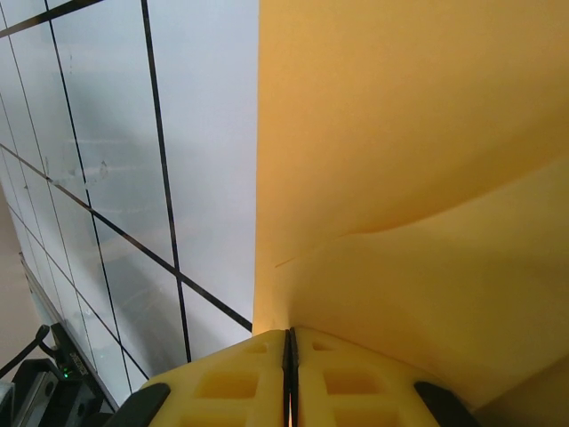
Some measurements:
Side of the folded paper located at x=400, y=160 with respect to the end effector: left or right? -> Going by the photo, right.
